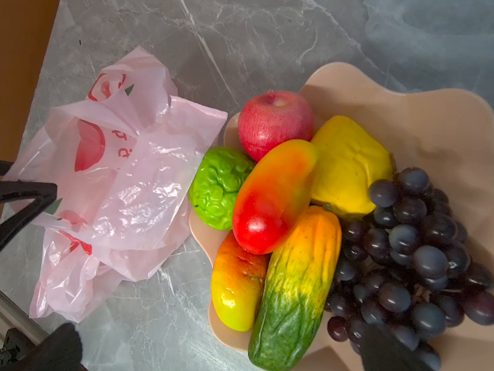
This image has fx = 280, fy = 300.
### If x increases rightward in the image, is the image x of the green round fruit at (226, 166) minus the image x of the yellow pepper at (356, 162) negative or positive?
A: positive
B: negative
B

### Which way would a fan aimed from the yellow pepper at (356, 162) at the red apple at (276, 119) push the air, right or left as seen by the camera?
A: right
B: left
B

